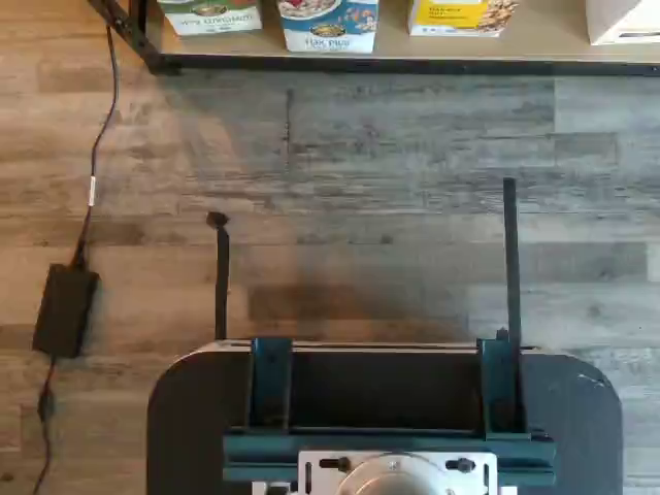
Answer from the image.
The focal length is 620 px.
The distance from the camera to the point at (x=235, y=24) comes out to 35.0 inches.
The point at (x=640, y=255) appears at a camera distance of 38.8 inches.
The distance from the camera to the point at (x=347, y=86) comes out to 39.3 inches.
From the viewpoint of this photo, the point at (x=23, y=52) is 40.2 inches away.
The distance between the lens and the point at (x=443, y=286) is 38.9 inches.
